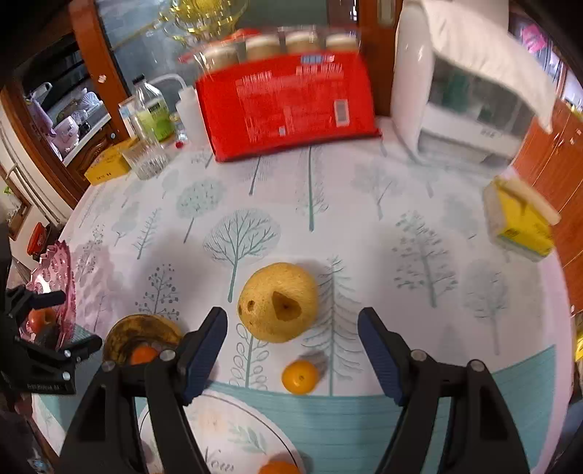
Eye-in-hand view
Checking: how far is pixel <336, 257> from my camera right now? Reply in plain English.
The depth is 24.6 cm.

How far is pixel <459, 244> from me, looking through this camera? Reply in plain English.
Maybe 23.5 cm.

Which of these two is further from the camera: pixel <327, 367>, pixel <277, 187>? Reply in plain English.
It would be pixel <277, 187>.

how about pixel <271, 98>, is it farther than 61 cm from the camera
no

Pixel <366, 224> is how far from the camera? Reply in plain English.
Approximately 26.4 cm.

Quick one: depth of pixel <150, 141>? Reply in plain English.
Pixel <150, 141> sits about 32.4 cm away.

